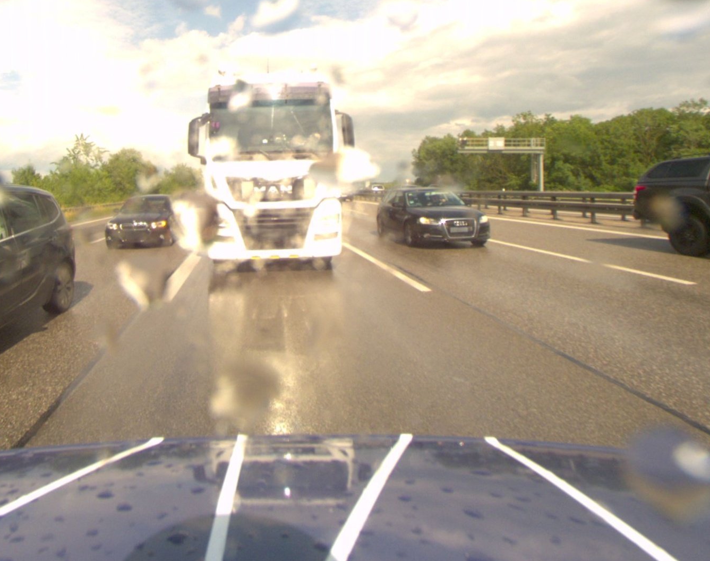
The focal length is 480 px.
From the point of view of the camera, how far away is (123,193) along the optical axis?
5005 centimetres

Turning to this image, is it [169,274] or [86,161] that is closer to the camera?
[169,274]

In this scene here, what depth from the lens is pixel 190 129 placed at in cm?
783

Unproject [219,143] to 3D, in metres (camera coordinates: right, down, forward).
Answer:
(-2.67, -2.66, 8.96)

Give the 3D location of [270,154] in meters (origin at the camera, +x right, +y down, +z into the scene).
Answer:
(-1.87, -2.70, 10.16)

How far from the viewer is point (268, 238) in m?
8.37

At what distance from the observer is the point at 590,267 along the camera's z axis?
32.1ft

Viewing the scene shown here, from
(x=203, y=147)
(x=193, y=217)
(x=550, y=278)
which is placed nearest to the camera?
(x=203, y=147)

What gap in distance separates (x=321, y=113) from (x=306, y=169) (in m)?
1.04

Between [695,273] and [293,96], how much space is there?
23.5 ft

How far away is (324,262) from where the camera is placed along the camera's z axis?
875 centimetres

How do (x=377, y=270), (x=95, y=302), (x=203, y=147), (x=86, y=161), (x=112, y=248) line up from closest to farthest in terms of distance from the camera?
(x=95, y=302) < (x=203, y=147) < (x=377, y=270) < (x=112, y=248) < (x=86, y=161)

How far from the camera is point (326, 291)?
26.5 ft

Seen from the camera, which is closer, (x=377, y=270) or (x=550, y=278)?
(x=550, y=278)

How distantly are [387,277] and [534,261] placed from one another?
3377 millimetres

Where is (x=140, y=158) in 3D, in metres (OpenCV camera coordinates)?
(-30.59, -16.82, 63.00)

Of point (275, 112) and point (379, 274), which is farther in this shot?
point (379, 274)

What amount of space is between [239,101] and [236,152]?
137cm

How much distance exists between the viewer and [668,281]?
28.7 feet

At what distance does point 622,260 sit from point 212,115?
8382 mm

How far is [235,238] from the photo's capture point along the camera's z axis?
8034 millimetres

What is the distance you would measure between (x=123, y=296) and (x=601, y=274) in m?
7.85

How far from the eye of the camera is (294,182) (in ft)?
27.0
